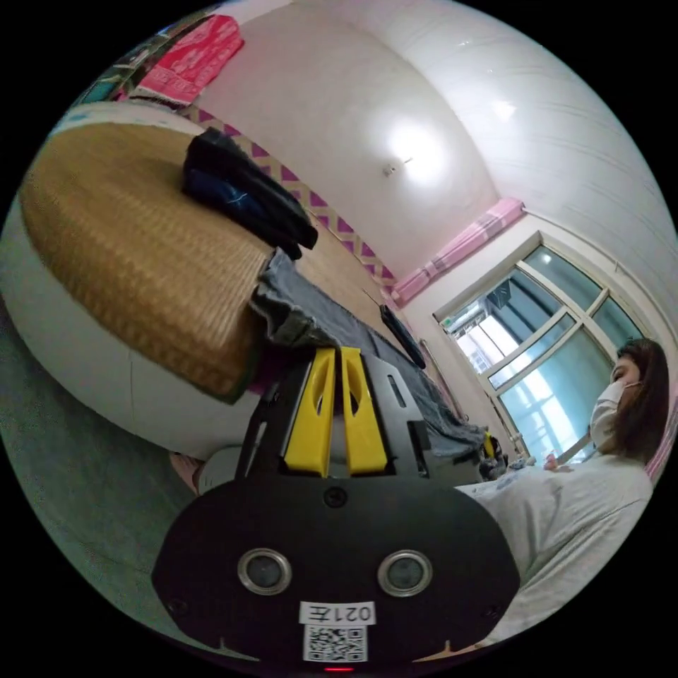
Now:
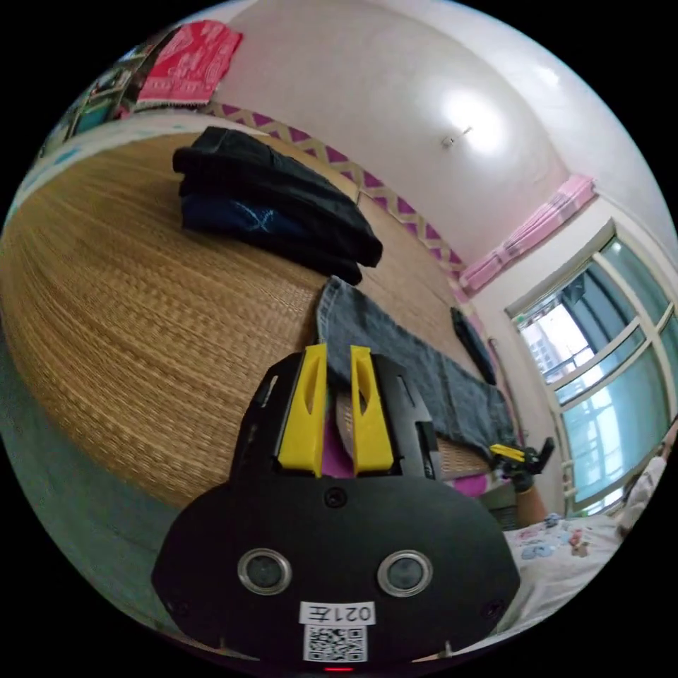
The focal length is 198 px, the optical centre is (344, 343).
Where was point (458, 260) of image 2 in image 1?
[390, 275]
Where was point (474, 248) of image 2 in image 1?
[405, 264]
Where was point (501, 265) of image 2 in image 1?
[429, 278]
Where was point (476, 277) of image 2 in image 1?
[406, 290]
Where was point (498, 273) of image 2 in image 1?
[426, 285]
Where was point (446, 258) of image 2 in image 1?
[379, 274]
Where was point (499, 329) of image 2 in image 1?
[428, 331]
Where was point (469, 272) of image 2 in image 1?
[400, 285]
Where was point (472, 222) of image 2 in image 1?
[404, 240]
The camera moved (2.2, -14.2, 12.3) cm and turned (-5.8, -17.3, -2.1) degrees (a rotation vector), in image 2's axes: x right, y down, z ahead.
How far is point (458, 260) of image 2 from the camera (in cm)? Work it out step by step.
In image 1: (390, 275)
Lens distortion: too large to triangulate
Depth by eye ~ 227.3 cm
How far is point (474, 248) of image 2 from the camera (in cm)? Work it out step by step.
In image 1: (405, 264)
Lens distortion: too large to triangulate
Depth by eye ~ 205.9 cm
